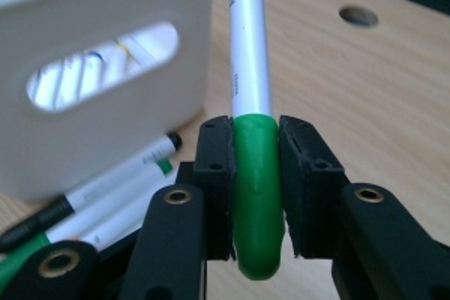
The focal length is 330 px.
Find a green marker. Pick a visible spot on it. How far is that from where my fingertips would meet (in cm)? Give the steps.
Where the fingertips would meet: pixel (253, 139), depth ~ 11.2 cm
Green marker: pixel (260, 228), depth ~ 8.5 cm
Ahead = object depth - fingertip depth = 8.5 - 11.2 = -2.7 cm
Right of the fingertips ~ 0.0 cm
Down from the fingertips ~ 2.2 cm
Distance = sqrt(ahead**2 + right**2 + down**2) = sqrt((-2.7)**2 + 0.0**2 + 2.2**2) = 3.5 cm
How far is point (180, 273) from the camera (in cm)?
5.0
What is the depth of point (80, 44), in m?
0.15
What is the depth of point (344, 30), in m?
0.38
